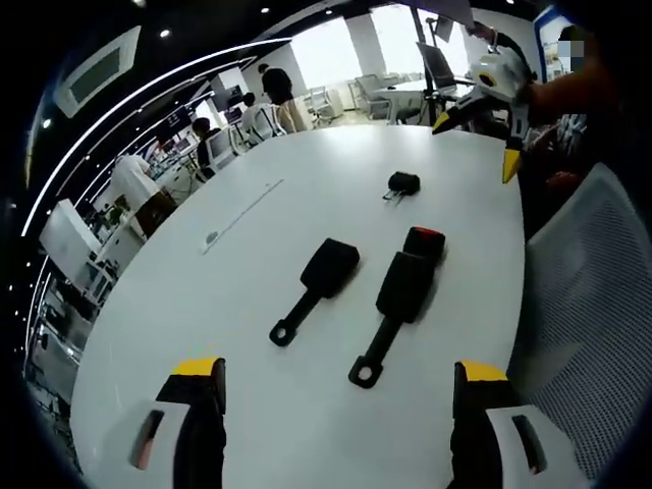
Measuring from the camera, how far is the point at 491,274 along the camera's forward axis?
21.8cm

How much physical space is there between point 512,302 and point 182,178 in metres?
2.980

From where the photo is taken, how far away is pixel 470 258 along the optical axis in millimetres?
242

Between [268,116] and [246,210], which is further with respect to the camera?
[268,116]

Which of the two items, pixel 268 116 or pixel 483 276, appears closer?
pixel 483 276

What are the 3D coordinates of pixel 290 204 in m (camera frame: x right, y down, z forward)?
(-0.095, -0.115, 0.436)

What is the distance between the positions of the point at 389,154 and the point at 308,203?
9.75 inches

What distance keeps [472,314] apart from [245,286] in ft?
1.034

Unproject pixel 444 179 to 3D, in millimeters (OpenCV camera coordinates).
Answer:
(210, -154, 361)

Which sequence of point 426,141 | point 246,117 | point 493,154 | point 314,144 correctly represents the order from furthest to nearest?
1. point 246,117
2. point 314,144
3. point 426,141
4. point 493,154

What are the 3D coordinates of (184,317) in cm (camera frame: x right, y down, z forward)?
(-27.1, 10.4, 30.9)

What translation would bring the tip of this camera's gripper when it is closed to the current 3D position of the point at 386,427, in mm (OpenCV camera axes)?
(43, 97, 36)

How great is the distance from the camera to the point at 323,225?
1.173 ft

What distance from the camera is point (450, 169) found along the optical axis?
37.9 centimetres

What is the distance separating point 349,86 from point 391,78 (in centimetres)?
109.0

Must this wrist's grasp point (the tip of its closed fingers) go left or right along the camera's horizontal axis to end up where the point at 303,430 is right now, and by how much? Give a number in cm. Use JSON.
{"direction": "left", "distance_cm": 3.7}

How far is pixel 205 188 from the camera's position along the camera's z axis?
76.0 centimetres

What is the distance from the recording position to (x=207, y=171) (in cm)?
204.8

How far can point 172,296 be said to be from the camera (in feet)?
1.169

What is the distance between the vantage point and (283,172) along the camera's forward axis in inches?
22.35

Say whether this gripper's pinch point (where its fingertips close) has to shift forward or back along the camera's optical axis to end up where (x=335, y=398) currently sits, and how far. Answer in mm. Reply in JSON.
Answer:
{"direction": "forward", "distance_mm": 67}

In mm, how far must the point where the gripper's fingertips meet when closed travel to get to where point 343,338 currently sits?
113

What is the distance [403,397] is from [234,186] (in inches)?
28.08

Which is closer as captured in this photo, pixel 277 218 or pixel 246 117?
pixel 277 218

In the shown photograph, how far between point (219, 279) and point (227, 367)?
0.554ft

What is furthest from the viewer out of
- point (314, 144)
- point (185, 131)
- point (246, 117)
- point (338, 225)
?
point (185, 131)

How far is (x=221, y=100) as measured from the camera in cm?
298.9
